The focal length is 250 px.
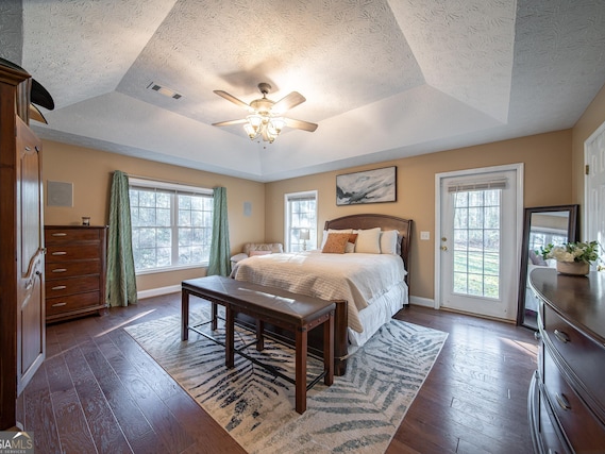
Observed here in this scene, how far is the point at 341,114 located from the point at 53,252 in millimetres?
4201

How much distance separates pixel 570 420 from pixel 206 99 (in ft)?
13.2

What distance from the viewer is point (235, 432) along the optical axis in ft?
5.04

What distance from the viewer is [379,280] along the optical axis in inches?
108

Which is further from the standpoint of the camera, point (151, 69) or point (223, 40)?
point (151, 69)

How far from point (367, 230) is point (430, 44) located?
2624mm

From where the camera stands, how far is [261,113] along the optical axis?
8.77 ft

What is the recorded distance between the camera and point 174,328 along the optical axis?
3.04m

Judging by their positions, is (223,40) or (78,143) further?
(78,143)

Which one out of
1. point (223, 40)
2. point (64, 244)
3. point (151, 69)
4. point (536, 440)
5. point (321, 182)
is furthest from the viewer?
point (321, 182)

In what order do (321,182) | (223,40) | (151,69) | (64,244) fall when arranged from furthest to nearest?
(321,182) > (64,244) > (151,69) > (223,40)

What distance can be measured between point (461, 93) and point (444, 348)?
2.65 meters

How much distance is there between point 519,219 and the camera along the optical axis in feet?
10.3

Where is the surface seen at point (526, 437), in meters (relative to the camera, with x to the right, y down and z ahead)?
(1.35, 1.27, 1.46)

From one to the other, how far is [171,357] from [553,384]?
9.07ft

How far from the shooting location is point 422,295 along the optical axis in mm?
3854

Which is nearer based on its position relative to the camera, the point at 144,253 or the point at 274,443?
the point at 274,443

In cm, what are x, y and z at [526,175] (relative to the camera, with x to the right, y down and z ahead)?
(287, -65, 310)

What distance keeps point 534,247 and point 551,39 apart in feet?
7.92

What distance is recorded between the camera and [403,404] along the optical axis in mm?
1752

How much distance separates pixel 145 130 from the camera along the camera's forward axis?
3.60 metres

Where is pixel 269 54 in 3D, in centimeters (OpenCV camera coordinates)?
(-31, -162, 233)

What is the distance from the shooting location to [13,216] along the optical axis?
4.18ft
